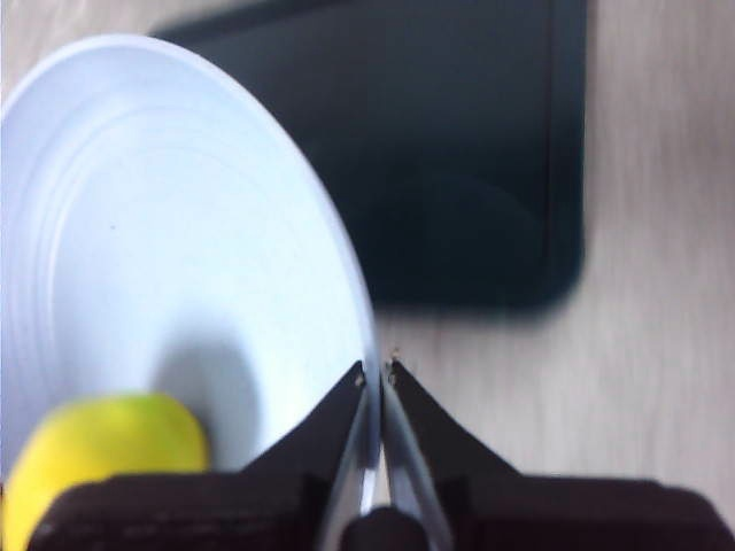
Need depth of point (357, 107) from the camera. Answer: 25.0 cm from the camera.
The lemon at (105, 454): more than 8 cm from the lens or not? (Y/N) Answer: Y.
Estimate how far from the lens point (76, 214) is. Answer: Close to 19.6 cm.
